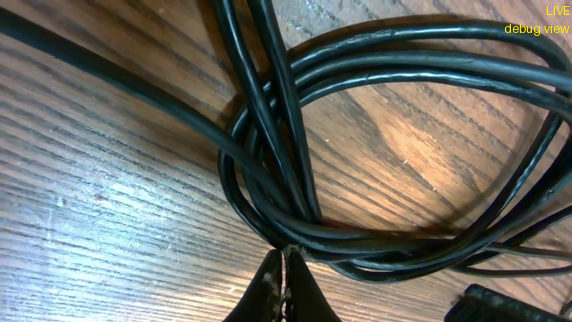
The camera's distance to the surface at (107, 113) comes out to 7.2cm.
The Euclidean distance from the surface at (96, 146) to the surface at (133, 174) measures 1.2cm.
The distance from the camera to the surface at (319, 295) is 6.4cm.
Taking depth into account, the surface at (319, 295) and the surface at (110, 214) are 6.6cm apart.
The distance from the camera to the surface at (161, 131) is 7.8cm.
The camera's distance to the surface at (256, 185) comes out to 8.9cm.
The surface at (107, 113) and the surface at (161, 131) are 1.3cm apart.
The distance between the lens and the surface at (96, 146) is 7.5cm.
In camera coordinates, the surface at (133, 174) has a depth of 8.2cm.
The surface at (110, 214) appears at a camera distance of 8.7cm.
